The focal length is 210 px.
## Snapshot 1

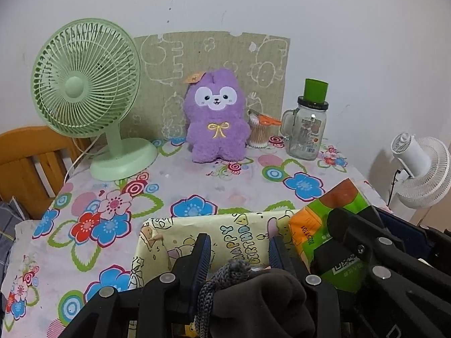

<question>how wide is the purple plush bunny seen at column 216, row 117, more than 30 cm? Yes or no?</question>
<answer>no</answer>
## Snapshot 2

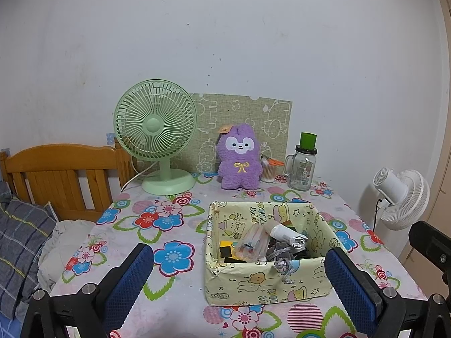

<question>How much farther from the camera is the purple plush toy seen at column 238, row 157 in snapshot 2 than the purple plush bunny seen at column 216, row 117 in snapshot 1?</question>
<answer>21.9 cm</answer>
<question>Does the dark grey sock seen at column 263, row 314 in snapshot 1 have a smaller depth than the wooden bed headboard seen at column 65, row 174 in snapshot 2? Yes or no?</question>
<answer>yes</answer>
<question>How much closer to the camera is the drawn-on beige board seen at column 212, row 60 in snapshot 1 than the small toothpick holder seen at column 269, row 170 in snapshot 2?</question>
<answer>25.7 cm</answer>
